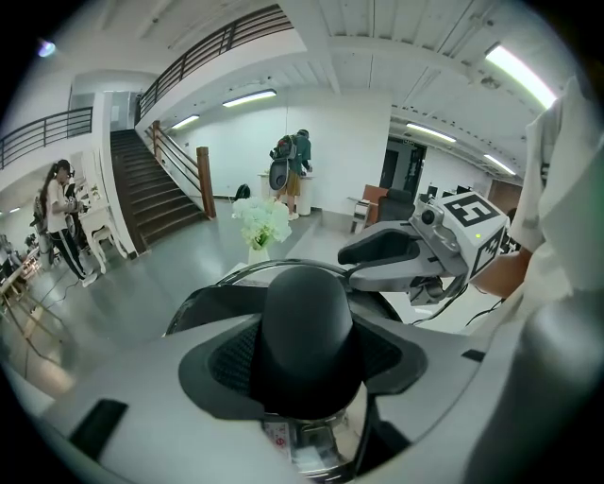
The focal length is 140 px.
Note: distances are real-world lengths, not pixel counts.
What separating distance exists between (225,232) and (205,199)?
861 millimetres

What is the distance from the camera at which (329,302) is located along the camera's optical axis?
0.101 metres

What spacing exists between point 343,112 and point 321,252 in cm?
258.8

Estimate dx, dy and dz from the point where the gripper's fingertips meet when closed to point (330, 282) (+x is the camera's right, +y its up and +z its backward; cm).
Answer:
(1.3, 2.3, -0.3)

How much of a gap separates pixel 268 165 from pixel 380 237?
3369mm

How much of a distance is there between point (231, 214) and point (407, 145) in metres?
5.916

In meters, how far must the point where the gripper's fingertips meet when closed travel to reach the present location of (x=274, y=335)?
0.039

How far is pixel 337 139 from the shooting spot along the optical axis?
90.54 inches

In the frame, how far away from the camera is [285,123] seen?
7.844ft

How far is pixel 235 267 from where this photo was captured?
63.6 cm

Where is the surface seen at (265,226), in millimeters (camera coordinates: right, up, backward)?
(-83, 38, -296)

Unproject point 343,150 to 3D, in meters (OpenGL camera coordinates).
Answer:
(0.737, 1.760, -2.362)

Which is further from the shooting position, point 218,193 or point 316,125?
point 218,193

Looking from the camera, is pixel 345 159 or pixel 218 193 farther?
pixel 218 193

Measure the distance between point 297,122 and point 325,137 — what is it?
652 millimetres

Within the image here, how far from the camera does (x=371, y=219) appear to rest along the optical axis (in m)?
2.441

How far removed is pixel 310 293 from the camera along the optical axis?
10.4 cm

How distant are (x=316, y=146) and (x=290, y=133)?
0.622 m

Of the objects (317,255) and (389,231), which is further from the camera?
(317,255)

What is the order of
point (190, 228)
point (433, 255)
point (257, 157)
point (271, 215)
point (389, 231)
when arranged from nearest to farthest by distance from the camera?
point (433, 255)
point (389, 231)
point (271, 215)
point (190, 228)
point (257, 157)

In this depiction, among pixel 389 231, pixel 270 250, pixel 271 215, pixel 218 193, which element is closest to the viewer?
pixel 389 231

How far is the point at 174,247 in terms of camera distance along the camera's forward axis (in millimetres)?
1555

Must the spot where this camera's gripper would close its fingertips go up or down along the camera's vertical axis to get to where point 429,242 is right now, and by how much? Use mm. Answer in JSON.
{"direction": "up", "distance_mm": 56}

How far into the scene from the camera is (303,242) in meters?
2.079

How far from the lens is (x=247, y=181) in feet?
10.554

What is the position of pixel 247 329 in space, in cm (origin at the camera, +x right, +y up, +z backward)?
(-3.7, -5.5, -8.0)

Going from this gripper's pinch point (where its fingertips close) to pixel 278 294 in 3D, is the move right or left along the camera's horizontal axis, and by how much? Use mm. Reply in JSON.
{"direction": "left", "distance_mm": 27}
